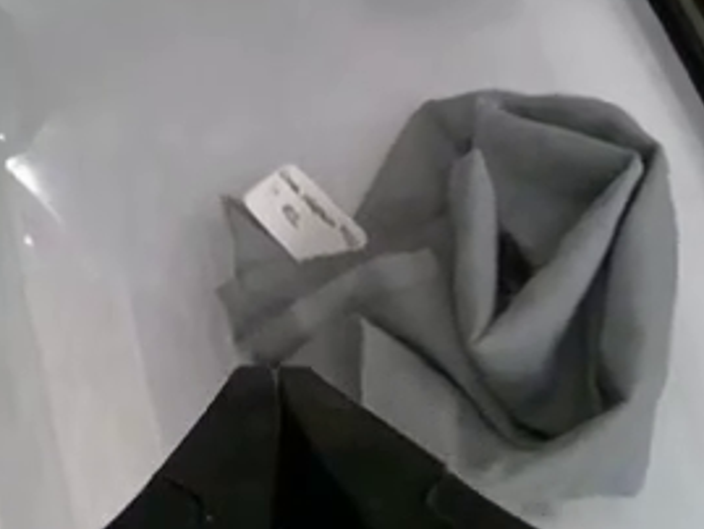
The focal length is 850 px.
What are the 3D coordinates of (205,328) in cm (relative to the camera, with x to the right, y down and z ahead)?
(-6.4, 2.8, 36.0)

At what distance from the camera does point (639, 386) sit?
29.3cm

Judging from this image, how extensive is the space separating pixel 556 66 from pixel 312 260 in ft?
0.544

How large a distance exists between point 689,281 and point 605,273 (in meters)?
0.098

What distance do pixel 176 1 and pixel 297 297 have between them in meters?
0.179

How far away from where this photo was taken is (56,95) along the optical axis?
390 millimetres

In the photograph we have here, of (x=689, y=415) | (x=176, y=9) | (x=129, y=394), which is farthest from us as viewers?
(x=176, y=9)

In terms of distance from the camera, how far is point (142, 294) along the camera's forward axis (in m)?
0.361

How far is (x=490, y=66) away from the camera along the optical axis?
1.410 feet

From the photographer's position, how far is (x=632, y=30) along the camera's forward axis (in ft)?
1.472

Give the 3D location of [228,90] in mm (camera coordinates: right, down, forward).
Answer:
(-60, -84, 405)

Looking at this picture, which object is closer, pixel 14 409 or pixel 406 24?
pixel 14 409

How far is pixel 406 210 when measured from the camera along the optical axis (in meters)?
0.382

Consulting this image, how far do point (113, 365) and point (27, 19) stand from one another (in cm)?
18.5

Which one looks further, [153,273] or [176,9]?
[176,9]

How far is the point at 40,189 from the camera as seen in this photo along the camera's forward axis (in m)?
0.371

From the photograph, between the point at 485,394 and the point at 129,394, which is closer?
the point at 485,394

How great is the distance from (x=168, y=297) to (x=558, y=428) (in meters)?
0.164

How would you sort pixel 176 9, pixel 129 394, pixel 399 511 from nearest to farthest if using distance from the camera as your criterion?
pixel 399 511 < pixel 129 394 < pixel 176 9

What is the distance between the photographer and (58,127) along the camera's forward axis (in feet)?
1.259

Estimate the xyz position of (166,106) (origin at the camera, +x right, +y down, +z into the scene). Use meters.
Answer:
(-0.090, -0.076, 0.396)

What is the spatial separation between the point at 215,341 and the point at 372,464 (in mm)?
288

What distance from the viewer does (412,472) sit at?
0.252 ft
